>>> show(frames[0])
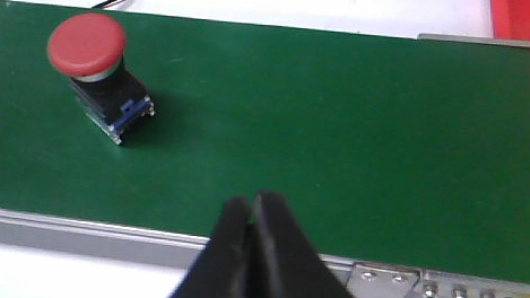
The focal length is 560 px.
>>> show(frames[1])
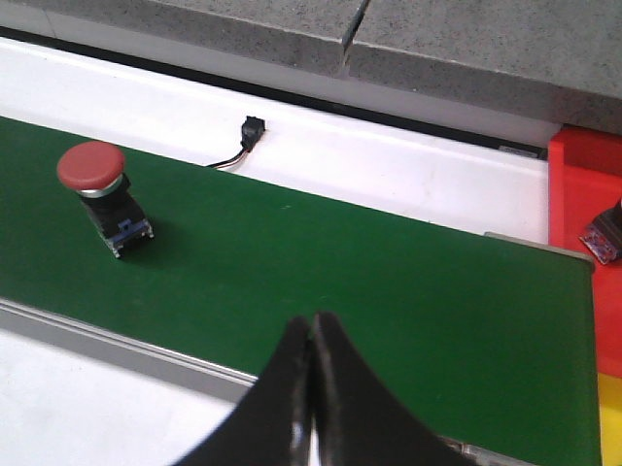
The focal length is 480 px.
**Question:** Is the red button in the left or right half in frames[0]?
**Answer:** left

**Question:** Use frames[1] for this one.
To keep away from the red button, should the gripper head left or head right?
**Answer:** right

